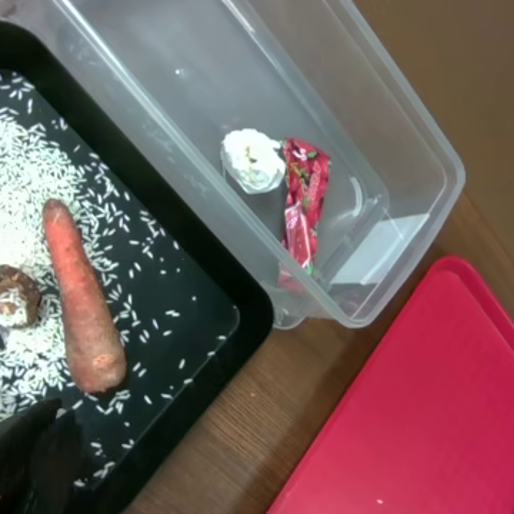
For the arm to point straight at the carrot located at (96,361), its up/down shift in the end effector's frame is 10.9 cm down.
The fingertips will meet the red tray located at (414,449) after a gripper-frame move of 11.2 cm right, 28.8 cm down and 24.9 cm forward.
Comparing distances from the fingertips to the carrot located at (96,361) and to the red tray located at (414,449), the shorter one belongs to the carrot.
